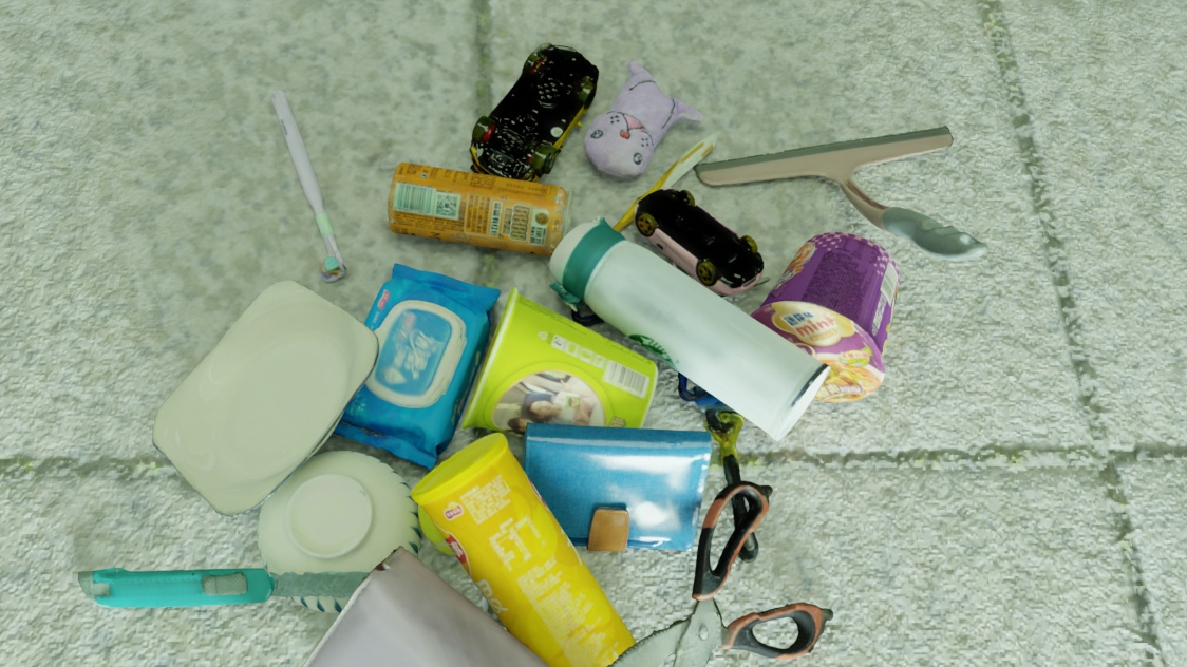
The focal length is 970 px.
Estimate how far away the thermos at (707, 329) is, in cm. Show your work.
Edge pixels: (560, 242), (808, 407)
Actual span across the view: about 22.7 cm
Apparent span = sqrt((808 - 560)^2 + (407 - 242)^2) = 298 px
Depth = focal length * actual span / apparent span = 970 * 22.7 / 298 = 73.9 cm
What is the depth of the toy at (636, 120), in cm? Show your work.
Edge pixels: (662, 91), (598, 171)
Actual span across the view: about 8.9 cm
Apparent span = sqrt((662 - 598)^2 + (171 - 91)^2) = 102 px
Depth = focal length * actual span / apparent span = 970 * 8.9 / 102 = 84.6 cm
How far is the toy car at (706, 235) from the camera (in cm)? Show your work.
Edge pixels: (641, 198), (758, 283)
Actual span across the view: about 11.8 cm
Apparent span = sqrt((758 - 641)^2 + (283 - 198)^2) = 145 px
Depth = focal length * actual span / apparent span = 970 * 11.8 / 145 = 78.9 cm
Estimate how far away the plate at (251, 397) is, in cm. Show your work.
Edge pixels: (346, 310), (192, 486)
Actual span across the view: about 17.0 cm
Apparent span = sqrt((346 - 192)^2 + (486 - 310)^2) = 234 px
Depth = focal length * actual span / apparent span = 970 * 17.0 / 234 = 70.5 cm
